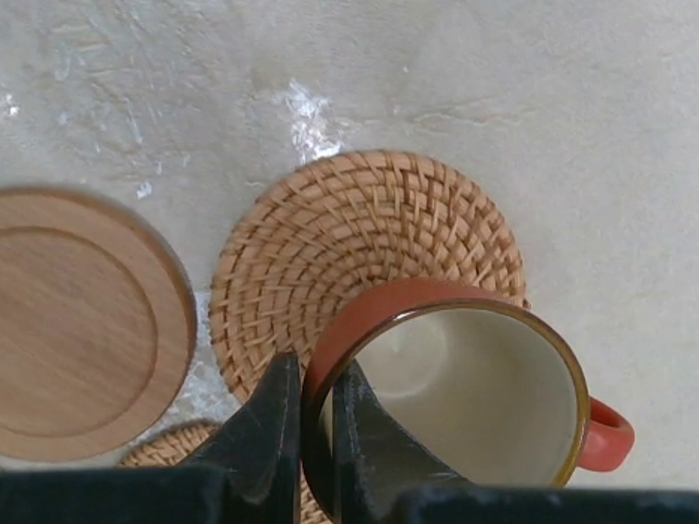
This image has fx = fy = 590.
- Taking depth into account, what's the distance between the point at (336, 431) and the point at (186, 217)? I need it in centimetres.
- about 11.1 centimetres
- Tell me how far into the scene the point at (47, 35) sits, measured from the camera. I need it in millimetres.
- about 165 millimetres
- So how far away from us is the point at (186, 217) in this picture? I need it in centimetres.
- about 18.3 centimetres
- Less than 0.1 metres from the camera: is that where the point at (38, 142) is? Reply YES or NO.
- NO
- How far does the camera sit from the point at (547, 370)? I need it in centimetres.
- about 14.7 centimetres
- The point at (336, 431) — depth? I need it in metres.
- about 0.093 metres
